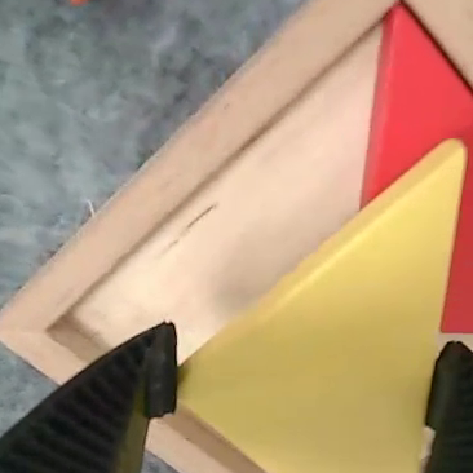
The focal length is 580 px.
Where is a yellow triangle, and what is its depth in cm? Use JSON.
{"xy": [313, 381], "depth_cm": 11.7}
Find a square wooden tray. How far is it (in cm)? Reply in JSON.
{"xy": [256, 181], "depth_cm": 12.5}
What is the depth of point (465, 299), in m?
0.129
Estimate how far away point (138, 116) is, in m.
0.123
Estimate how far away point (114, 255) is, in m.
0.128
